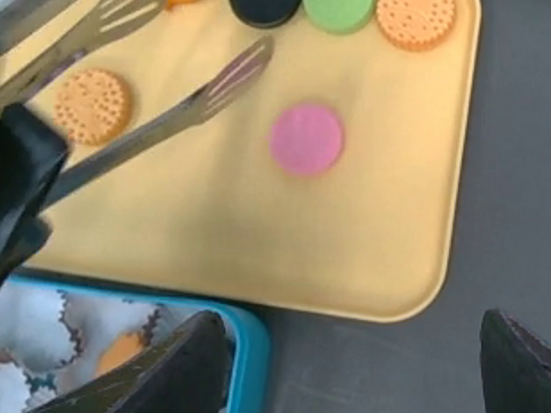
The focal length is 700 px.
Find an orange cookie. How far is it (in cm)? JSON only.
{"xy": [414, 6], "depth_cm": 42.3}
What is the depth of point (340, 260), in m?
0.411
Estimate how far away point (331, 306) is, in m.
0.406
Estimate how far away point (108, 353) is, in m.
0.405
